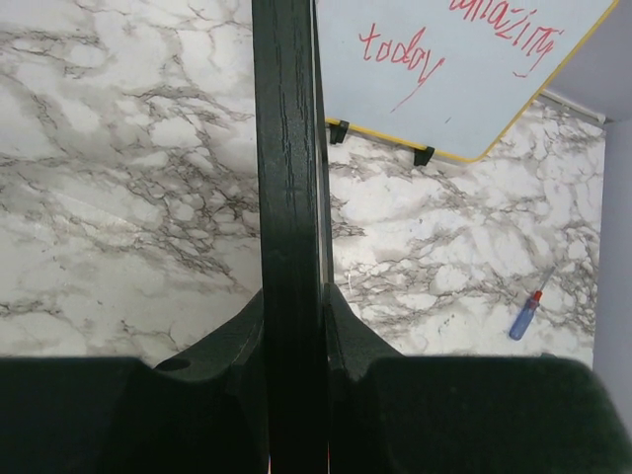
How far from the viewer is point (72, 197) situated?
1.415 ft

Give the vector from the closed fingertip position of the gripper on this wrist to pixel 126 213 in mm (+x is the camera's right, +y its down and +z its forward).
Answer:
(-220, -52, 304)

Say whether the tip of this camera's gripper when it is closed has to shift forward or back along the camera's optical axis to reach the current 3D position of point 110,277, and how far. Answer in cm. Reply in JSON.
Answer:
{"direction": "forward", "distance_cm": 29.4}

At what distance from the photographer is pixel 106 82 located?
17.74 inches

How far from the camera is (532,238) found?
720 millimetres

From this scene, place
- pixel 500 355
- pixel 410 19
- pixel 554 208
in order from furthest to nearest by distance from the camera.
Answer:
pixel 554 208 > pixel 500 355 > pixel 410 19

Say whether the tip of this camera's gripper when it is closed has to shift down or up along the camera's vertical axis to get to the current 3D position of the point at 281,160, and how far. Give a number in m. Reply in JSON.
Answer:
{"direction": "up", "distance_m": 0.038}

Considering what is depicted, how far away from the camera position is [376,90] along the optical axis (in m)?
0.511

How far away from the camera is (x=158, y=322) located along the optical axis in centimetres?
46.0

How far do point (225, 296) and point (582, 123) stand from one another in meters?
0.795

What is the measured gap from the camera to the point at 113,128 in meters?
0.451

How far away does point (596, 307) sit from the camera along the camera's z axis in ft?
2.580

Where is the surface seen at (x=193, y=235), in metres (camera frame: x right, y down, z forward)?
(-0.157, -0.008, 0.481)

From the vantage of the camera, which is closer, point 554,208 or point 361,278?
point 361,278

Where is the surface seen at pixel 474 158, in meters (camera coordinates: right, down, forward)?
(0.252, -0.135, 0.627)

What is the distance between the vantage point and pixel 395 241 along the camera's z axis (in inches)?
23.53

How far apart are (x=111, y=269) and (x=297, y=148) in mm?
426

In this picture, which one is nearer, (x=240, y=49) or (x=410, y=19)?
(x=410, y=19)

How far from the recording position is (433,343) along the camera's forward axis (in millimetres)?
616

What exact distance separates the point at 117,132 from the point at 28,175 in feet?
0.338

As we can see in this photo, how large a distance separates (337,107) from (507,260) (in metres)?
0.414

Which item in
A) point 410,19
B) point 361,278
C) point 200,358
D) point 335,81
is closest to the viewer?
point 200,358

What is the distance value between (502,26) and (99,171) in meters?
0.510

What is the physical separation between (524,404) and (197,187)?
1.611ft

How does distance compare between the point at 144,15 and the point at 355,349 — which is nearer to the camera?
the point at 355,349

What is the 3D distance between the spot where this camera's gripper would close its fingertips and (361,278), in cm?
42.9

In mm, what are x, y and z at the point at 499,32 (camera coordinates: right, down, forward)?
(221, -258, 471)
